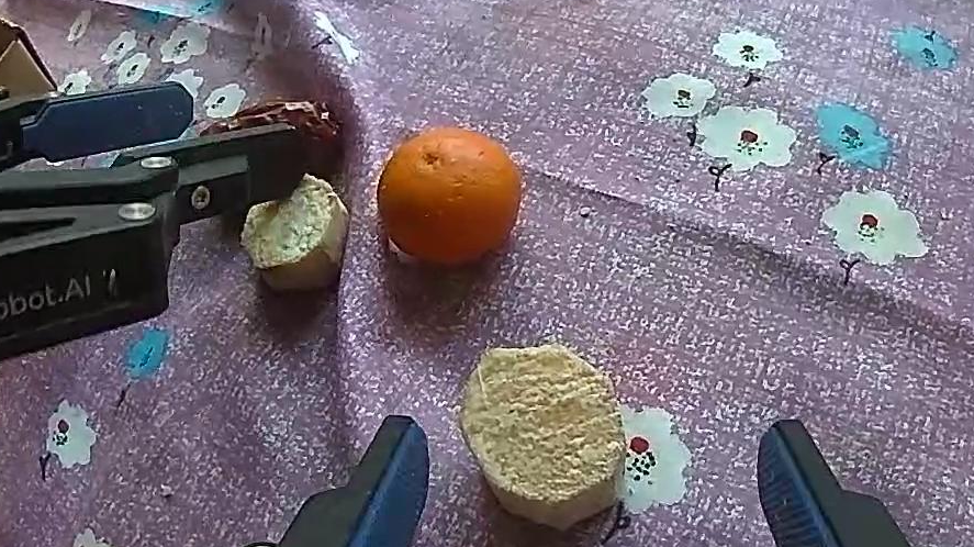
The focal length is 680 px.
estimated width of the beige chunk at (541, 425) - 1.1 inches
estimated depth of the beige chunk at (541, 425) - 4.8 inches
